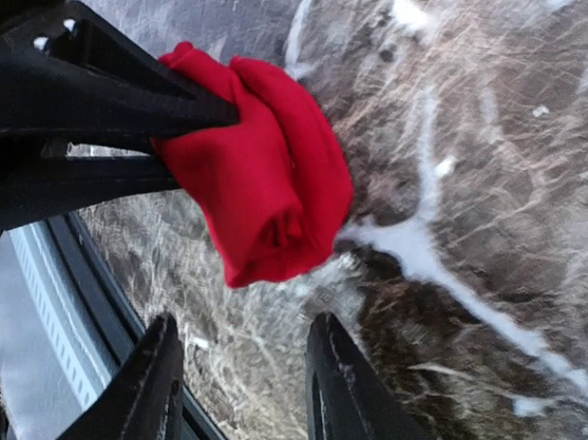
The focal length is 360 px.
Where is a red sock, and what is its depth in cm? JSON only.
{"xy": [273, 184], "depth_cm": 8.3}
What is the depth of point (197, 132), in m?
0.097
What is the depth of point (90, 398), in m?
0.212
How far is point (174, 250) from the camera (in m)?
0.153
